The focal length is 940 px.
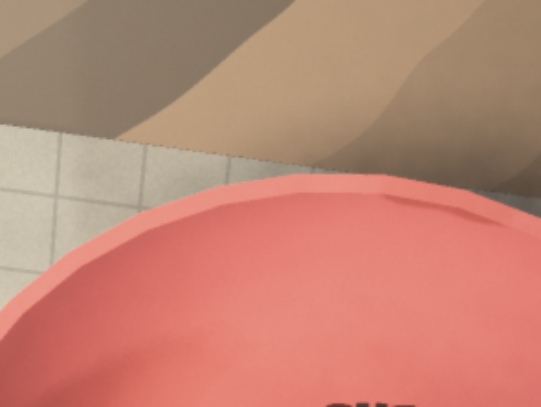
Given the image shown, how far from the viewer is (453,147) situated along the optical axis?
0.193 metres

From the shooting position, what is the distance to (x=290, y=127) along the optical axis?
0.634 ft

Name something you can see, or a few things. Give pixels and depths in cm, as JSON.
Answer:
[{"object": "bowl", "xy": [226, 371], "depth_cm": 20.3}]

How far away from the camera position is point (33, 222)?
0.199 meters

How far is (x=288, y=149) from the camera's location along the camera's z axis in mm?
194

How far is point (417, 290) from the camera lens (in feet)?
0.629
